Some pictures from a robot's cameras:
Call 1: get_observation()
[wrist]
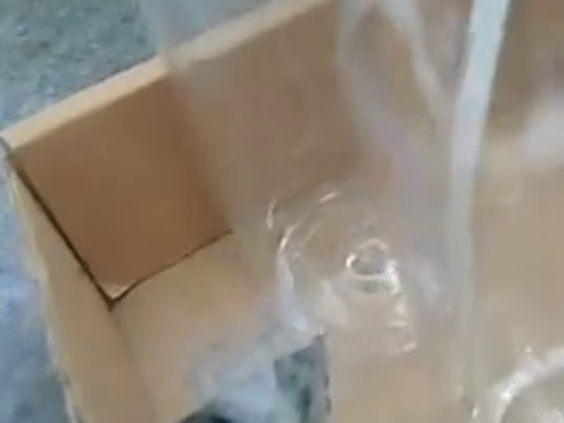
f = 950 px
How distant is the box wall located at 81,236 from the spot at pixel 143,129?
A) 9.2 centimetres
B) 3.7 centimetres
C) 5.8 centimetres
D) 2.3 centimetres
D) 2.3 centimetres

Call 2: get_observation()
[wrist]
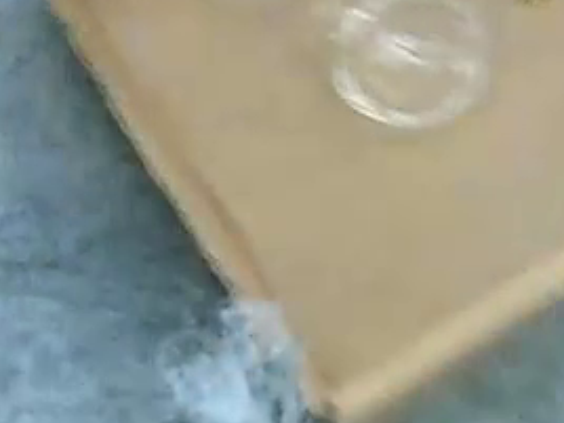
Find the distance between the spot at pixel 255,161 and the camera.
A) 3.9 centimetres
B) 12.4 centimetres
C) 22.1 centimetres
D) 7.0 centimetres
C) 22.1 centimetres

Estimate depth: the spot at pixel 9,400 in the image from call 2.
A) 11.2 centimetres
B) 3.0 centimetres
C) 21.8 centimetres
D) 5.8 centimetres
C) 21.8 centimetres

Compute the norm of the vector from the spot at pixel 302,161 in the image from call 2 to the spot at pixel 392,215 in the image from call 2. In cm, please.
2.5 centimetres

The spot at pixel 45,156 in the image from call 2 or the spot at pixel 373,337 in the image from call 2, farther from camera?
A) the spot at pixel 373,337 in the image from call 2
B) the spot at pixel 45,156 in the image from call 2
B) the spot at pixel 45,156 in the image from call 2

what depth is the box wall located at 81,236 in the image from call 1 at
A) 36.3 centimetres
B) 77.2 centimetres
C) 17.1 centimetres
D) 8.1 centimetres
C) 17.1 centimetres

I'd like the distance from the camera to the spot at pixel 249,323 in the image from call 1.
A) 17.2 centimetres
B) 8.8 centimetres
A) 17.2 centimetres

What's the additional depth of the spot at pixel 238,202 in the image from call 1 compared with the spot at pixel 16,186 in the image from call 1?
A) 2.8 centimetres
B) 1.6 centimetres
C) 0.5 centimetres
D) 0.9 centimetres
A) 2.8 centimetres

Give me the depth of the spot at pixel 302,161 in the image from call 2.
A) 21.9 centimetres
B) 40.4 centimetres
A) 21.9 centimetres

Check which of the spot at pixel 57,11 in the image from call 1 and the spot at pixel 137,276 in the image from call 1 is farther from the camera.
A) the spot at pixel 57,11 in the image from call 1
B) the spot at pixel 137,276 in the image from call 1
A) the spot at pixel 57,11 in the image from call 1

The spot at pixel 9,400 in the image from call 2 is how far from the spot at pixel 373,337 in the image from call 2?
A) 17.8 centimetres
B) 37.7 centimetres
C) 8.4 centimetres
C) 8.4 centimetres

